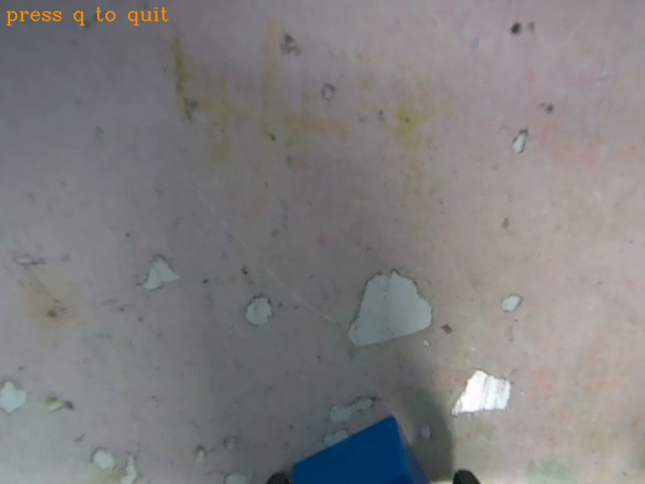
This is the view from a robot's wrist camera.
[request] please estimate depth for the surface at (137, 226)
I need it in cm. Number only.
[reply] 8.1
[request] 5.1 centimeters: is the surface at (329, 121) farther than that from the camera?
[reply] yep
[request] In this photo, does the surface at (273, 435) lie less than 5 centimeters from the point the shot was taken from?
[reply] nope
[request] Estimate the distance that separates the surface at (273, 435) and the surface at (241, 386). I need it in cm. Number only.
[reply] 1.6
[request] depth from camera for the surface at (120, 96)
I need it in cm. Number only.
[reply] 7.7
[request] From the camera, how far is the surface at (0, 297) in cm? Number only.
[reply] 8.6
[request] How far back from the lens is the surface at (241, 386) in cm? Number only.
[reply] 8.7
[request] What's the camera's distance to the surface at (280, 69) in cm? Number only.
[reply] 7.4
